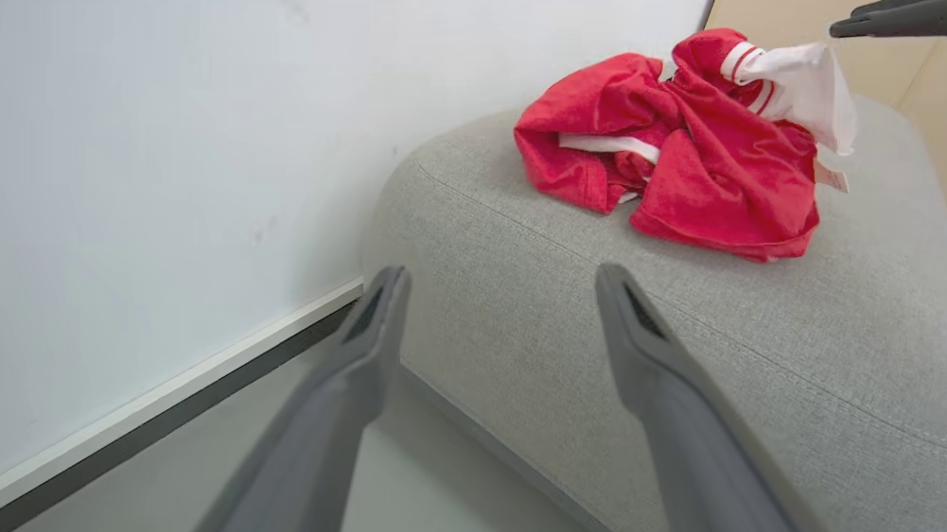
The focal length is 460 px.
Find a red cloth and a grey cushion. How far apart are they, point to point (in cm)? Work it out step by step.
Red cloth: pixel (728, 192), depth ≈ 34.5 cm
Grey cushion: pixel (837, 338), depth ≈ 30.9 cm
Offset in the image plane ≈ 11.9 cm
Depth offset = 34.5 - 30.9 = 3.6 cm
Straight-line distance = √(offset in the image plane² + depth offset²) = √(11.9² + 3.6²) = 12.4 cm
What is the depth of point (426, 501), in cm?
50.5
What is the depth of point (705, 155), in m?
0.360
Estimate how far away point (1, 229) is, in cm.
31.3
